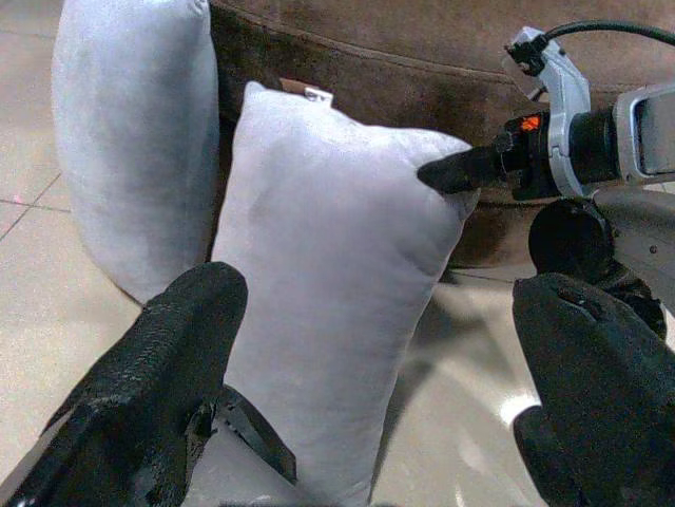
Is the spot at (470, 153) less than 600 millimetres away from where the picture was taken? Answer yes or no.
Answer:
yes
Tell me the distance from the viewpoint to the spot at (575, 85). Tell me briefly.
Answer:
Somewhere near 291 millimetres.
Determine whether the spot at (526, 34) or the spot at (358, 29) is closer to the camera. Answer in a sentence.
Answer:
That would be the spot at (526, 34).
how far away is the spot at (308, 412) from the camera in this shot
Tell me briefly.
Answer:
415 millimetres or so.
